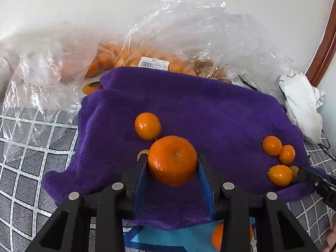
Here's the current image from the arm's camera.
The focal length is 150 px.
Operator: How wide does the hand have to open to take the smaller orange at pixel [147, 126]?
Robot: 3.1cm wide.
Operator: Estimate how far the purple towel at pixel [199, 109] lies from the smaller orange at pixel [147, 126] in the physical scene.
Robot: 10.7cm
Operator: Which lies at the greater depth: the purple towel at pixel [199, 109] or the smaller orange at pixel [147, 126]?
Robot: That would be the purple towel.
